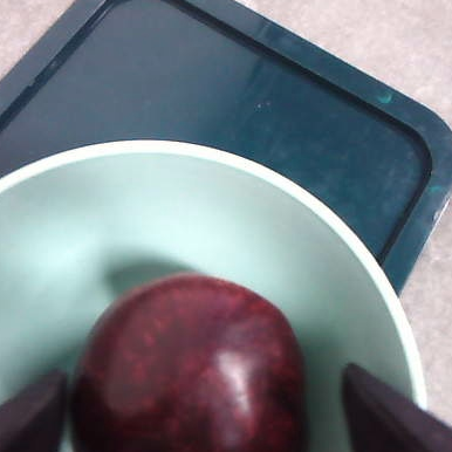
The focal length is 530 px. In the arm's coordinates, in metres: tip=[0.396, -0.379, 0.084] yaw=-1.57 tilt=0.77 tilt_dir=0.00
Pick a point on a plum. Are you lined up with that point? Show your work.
Plum: pixel (187, 410)
Spot straight below the gripper: (211, 381)
Error right in the picture ≈ -0.005 m
Error up in the picture ≈ -0.008 m
Picture right, in the arm's axes = (cos(yaw), sin(yaw)) = (cos(-1.57), sin(-1.57)) = (0.001, -1.000)
Picture up, in the arm's axes = (-sin(yaw), cos(yaw)) = (1.000, 0.001)
Move = error right × picture right + error up × picture up = -0.005 × (0.001, -1.000) + (-0.008) × (1.000, 0.001) = (-0.008, 0.005) m
Goal = tip + move = (0.396, -0.379) + (-0.008, 0.005) = (0.388, -0.374) m
Distance to move = √((-0.008)² + 0.005²) = 0.009 m
Lined up (within 0.02 m)? 0.009 < 0.02, so yes
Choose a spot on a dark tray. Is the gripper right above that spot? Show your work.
Dark tray: pixel (173, 79)
Spot straight below the gripper: (211, 381)
Error right in the picture ≈ -0.014 m
Error up in the picture ≈ 0.126 m
Picture right, in the arm's axes = (cos(yaw), sin(yaw)) = (cos(-1.57), sin(-1.57)) = (0.001, -1.000)
Picture up, in the arm's axes = (-sin(yaw), cos(yaw)) = (1.000, 0.001)
Move = error right × picture right + error up × picture up = -0.014 × (0.001, -1.000) + 0.126 × (1.000, 0.001) = (0.126, 0.014) m
Goal = tip + move = (0.396, -0.379) + (0.126, 0.014) = (0.522, -0.365) m
Distance to move = √(0.126² + 0.014²) = 0.127 m
Lined up (within 0.02 m)? 0.127 ≥ 0.02, so no
